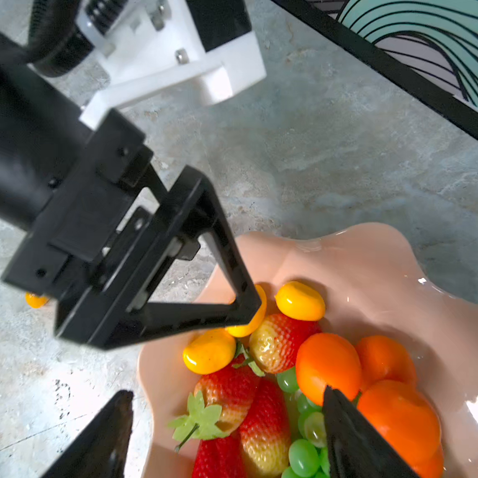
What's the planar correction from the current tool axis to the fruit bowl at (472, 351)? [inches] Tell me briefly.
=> You'd move 6.1 in right and 1.8 in down.
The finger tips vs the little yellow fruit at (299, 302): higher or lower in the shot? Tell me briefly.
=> In the shot, the finger tips appear lower than the little yellow fruit at (299, 302).
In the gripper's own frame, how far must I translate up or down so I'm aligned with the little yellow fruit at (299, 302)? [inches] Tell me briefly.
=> Move the gripper 1.4 in down.
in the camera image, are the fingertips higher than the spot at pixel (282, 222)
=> No.
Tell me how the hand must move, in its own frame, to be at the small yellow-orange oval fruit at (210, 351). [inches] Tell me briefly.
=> It's 0.3 in left, 2.4 in down and 3.3 in forward.
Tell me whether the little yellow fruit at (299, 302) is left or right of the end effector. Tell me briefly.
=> Right!
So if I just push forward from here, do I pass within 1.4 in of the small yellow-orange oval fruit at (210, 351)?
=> No.
